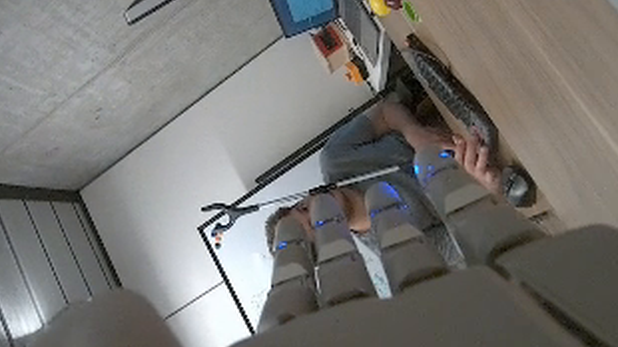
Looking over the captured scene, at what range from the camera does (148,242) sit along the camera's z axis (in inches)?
94.75

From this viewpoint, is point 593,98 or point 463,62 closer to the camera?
point 593,98

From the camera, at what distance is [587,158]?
0.391 m

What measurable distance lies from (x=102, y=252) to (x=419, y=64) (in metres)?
2.046

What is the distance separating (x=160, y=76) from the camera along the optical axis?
2.004m

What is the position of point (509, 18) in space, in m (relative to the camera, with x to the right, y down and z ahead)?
(0.148, -0.108, 0.377)

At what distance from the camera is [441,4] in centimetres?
47.1

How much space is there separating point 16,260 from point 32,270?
0.090 metres

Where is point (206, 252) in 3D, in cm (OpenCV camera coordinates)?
(-58.1, 40.2, 237.4)

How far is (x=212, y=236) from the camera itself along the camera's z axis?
211.9 cm

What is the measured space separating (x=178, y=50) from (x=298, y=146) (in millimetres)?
800

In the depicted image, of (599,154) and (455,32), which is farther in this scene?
(455,32)

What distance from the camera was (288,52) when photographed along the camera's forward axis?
2441mm

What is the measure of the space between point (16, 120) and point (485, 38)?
178.1 centimetres

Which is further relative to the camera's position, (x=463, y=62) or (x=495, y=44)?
(x=463, y=62)

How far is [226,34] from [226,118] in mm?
497

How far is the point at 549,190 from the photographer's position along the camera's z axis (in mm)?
489

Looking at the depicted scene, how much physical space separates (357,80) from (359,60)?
7.9cm

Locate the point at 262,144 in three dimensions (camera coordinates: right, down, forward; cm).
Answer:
(-27.5, -14.4, 242.1)

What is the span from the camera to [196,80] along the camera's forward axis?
2.252m

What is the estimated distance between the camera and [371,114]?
5.194ft

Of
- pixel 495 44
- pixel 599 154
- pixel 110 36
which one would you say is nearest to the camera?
pixel 599 154

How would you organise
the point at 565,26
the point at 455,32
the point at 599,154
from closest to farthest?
the point at 565,26, the point at 599,154, the point at 455,32
